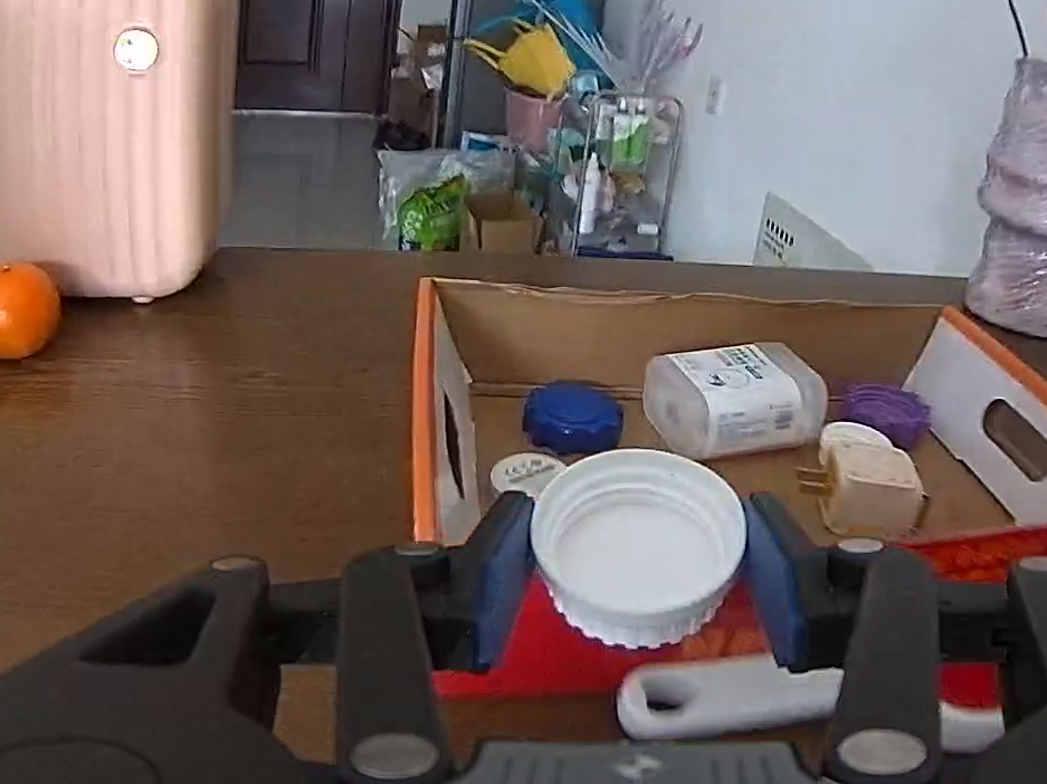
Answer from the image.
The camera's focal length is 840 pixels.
the white bottle at (x=724, y=400) measured length: 9.9cm.
the white bottle at (x=724, y=400) depth estimate: 42.0cm.
closest to lens, the pink suitcase or the white lid at (x=637, y=536): The white lid.
